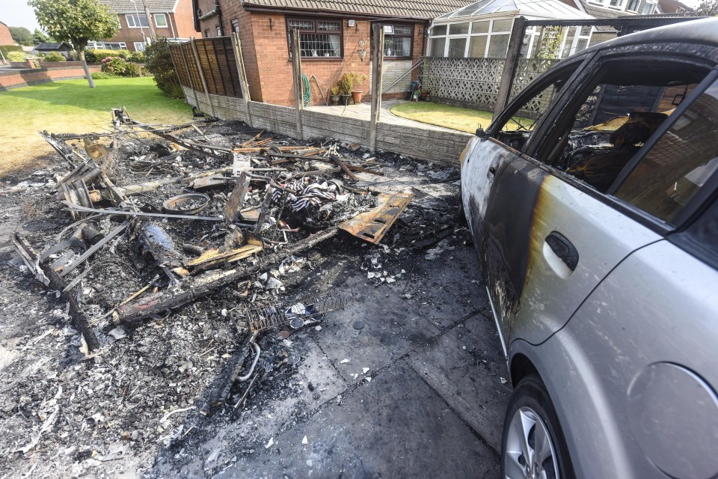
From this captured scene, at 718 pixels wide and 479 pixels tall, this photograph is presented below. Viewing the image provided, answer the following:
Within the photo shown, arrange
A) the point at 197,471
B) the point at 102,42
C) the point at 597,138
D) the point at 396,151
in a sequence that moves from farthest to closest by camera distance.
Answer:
the point at 102,42
the point at 396,151
the point at 597,138
the point at 197,471

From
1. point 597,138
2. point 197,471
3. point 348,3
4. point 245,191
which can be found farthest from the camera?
point 348,3

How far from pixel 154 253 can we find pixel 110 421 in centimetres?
175

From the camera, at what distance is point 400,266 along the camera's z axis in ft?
12.3

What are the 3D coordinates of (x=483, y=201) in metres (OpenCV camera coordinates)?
(0.99, -0.30, 2.55)

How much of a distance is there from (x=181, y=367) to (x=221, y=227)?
7.43ft

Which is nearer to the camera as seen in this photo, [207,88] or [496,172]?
[496,172]

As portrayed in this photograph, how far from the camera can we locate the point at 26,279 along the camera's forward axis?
3648 mm

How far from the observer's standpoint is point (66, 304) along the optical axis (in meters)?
3.24

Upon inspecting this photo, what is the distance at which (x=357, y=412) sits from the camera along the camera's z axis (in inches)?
86.7

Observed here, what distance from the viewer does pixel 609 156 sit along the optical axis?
2131 millimetres

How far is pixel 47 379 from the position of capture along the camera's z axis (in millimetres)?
2479

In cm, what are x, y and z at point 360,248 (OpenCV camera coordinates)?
(2, 11, 405)

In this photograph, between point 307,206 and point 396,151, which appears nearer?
point 307,206

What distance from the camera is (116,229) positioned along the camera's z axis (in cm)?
410

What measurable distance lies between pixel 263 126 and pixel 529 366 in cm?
1068

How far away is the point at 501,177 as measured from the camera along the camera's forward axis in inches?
88.4

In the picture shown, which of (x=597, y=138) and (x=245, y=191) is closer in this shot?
(x=597, y=138)

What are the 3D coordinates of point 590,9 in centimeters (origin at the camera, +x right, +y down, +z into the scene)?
(1290, -1282, 1788)

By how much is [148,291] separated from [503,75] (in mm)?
5718

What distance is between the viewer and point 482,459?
6.32 ft

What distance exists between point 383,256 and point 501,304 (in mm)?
2053

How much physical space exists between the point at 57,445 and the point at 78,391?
0.41 metres
